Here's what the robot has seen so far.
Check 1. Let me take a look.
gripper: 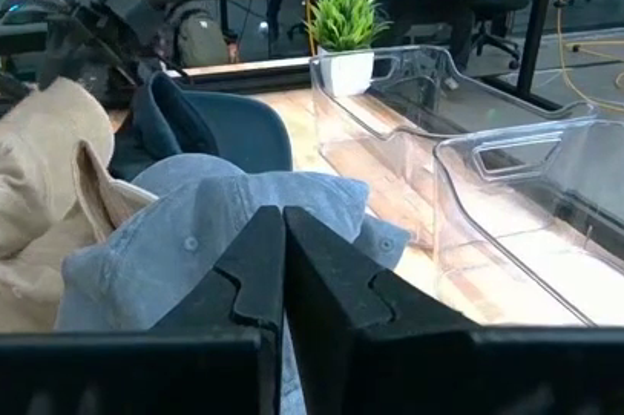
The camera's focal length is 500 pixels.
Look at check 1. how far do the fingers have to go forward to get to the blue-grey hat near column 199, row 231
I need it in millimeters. 132
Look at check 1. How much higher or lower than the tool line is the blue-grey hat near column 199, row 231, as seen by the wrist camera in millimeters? 81 down
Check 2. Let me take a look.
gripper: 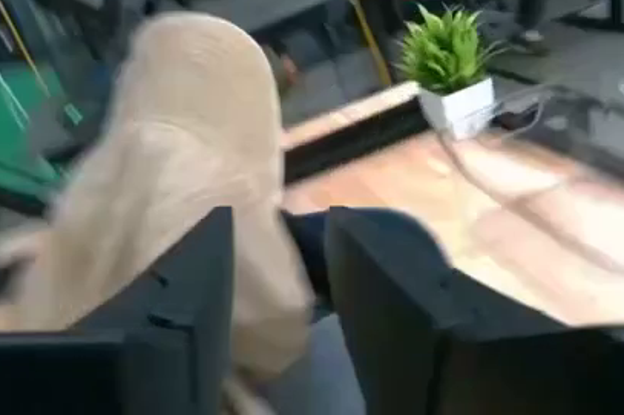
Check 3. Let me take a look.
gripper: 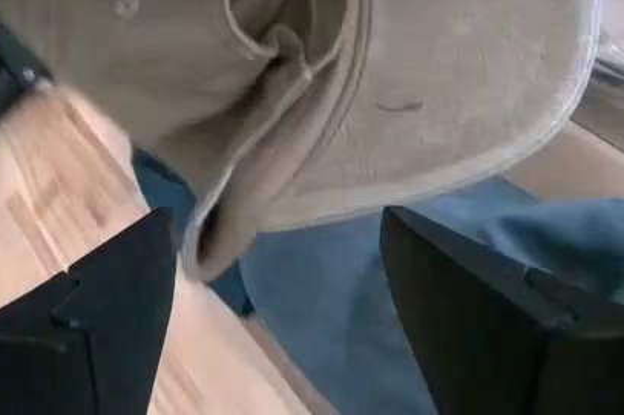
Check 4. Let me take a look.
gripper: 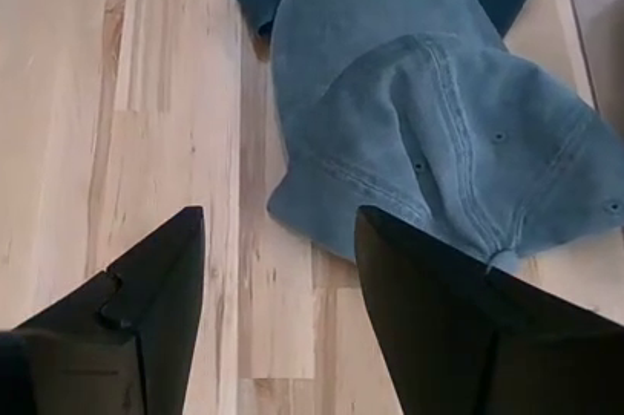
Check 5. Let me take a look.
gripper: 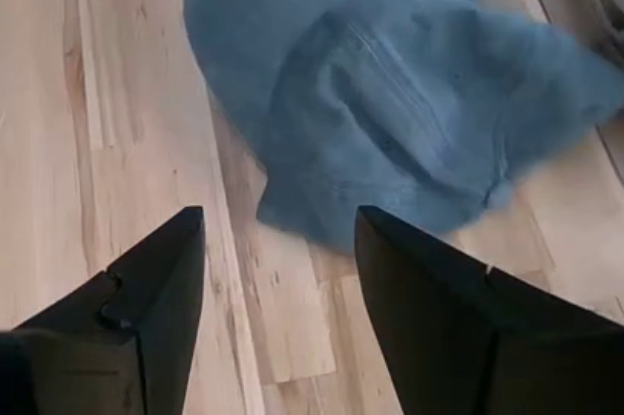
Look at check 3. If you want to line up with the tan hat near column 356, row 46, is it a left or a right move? right
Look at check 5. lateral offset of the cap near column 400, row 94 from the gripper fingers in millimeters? 77 right
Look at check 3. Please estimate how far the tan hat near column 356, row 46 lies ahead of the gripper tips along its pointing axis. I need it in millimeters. 74
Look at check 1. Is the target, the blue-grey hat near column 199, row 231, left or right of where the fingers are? left
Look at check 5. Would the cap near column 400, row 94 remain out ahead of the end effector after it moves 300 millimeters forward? No
